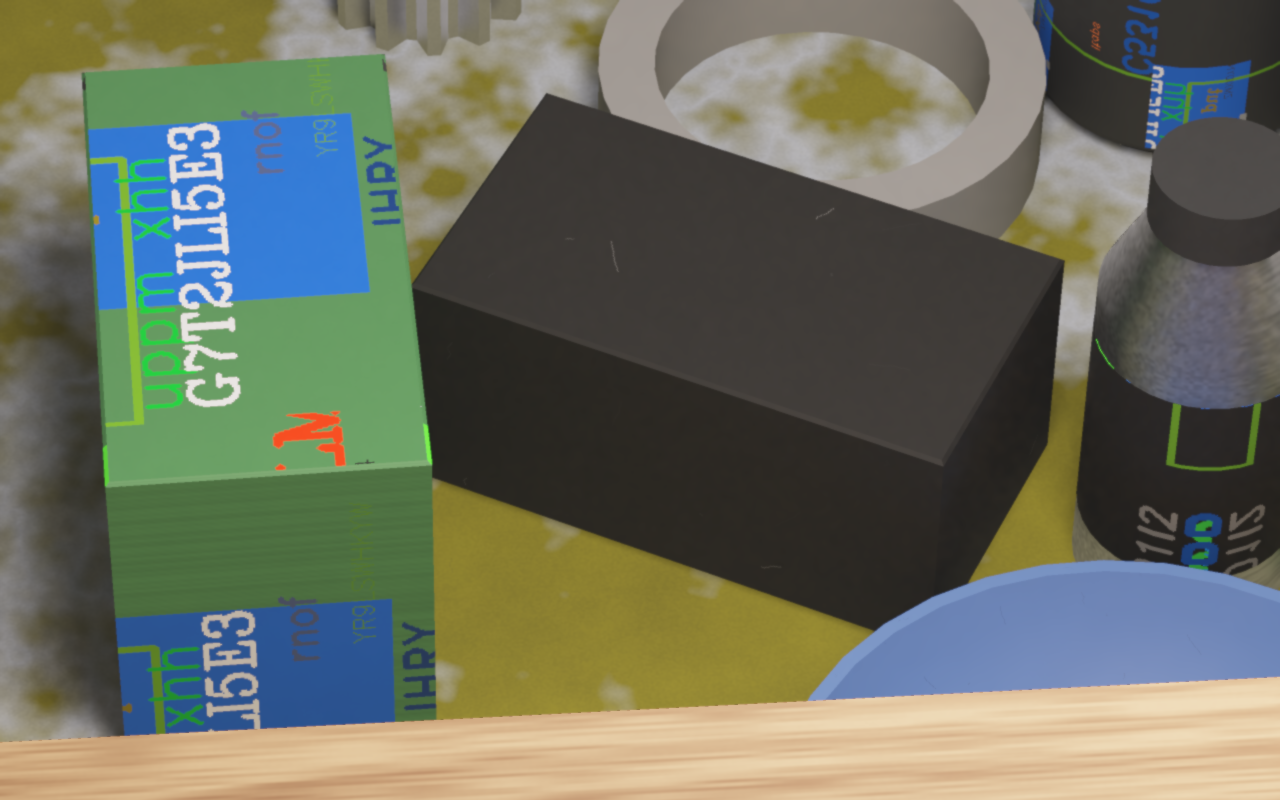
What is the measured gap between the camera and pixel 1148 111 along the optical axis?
1280 millimetres

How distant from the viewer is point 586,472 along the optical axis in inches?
47.04

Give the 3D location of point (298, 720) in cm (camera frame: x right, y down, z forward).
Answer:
(-7.0, 6.6, 116.1)

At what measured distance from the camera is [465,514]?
121.2 centimetres

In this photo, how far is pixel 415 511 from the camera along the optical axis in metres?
1.12

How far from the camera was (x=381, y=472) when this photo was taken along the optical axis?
1111mm

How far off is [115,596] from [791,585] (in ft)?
0.49

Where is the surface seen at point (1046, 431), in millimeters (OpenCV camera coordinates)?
(88, 7, 1223)

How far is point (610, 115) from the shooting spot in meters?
1.22

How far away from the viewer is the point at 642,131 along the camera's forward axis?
1.21m

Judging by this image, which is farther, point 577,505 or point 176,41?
point 176,41

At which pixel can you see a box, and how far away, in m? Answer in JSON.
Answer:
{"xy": [735, 364], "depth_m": 1.164}

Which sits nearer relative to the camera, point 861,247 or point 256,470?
point 256,470

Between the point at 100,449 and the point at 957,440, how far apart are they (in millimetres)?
196

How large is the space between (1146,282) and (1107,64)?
148 millimetres

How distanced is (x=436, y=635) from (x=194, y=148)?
0.11 meters

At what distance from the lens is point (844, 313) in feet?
3.85

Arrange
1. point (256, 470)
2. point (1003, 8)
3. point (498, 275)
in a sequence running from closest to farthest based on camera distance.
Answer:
point (256, 470)
point (498, 275)
point (1003, 8)
